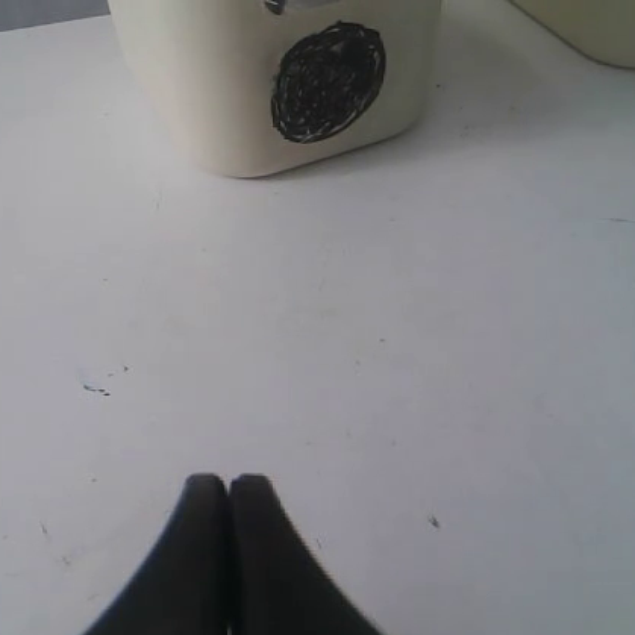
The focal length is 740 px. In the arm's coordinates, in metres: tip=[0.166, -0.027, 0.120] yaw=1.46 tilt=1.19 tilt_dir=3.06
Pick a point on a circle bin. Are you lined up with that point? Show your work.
Circle bin: at (326, 78)
Spot straight below the gripper: below the picture
Gap right in the picture: about 0.048 m
Gap up in the picture: about 0.301 m
Picture right, in the arm's axes = (cos(yaw), sin(yaw)) = (cos(1.46), sin(1.46)) = (0.111, 0.994)
Picture up, in the arm's axes = (-sin(yaw), cos(yaw)) = (-0.994, 0.111)
Move = gap right * picture right + gap up * picture up = 0.048 * (0.111, 0.994) + 0.301 * (-0.994, 0.111) = (-0.294, 0.081) m
Goal = tip + move = (0.166, -0.027) + (-0.294, 0.081) = (-0.128, 0.054) m
Distance to move = sqrt((-0.294)^2 + 0.081^2) = 0.305 m
Lined up (within 0.02 m)? 0.305 >= 0.02, so no
